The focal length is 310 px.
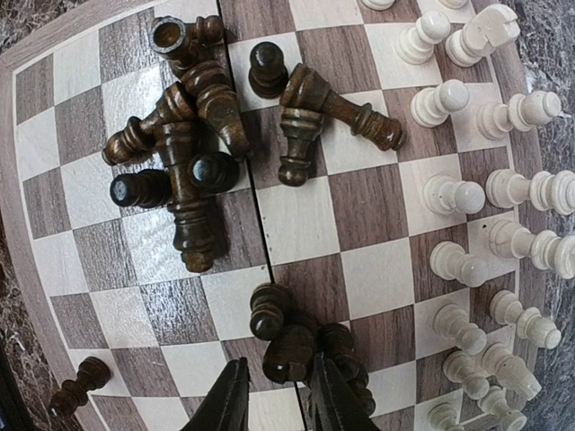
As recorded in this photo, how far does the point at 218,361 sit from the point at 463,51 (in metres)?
0.172

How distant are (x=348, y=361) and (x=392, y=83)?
4.27 inches

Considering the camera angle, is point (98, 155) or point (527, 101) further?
point (98, 155)

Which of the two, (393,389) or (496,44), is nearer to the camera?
(496,44)

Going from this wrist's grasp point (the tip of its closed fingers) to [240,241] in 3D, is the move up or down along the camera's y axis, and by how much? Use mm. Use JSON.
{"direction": "up", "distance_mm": 42}

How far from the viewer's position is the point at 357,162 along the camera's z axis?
0.116m

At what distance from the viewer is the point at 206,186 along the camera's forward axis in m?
0.094

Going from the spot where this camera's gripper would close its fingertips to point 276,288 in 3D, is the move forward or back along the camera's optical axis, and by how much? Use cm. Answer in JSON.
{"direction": "forward", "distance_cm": 2.3}

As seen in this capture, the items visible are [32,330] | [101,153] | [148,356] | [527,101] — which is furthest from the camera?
[32,330]

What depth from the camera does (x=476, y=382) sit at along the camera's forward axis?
0.337 ft

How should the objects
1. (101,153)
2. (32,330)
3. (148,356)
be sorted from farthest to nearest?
1. (32,330)
2. (148,356)
3. (101,153)

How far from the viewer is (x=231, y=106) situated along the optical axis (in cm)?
10.1

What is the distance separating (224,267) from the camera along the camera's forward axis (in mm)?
121

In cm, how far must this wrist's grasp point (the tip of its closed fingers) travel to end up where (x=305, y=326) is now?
2.5

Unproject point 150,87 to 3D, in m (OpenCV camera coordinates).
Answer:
(-0.054, -0.054, 0.114)

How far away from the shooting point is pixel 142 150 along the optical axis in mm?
111

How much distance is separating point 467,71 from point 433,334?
0.122 meters

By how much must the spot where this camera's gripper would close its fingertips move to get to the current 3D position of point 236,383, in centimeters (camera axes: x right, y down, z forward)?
(-1.2, -0.4, -1.5)

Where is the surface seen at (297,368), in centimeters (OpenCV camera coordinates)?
(0.6, 4.7, 8.6)

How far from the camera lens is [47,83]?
113 mm

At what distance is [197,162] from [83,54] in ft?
0.305

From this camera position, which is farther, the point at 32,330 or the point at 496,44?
the point at 32,330

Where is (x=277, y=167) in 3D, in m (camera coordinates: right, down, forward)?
(-0.001, -0.019, 0.116)

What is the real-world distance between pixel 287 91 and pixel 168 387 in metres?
0.142

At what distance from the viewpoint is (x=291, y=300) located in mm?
122

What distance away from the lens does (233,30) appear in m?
0.110

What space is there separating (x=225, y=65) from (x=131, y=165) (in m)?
0.056
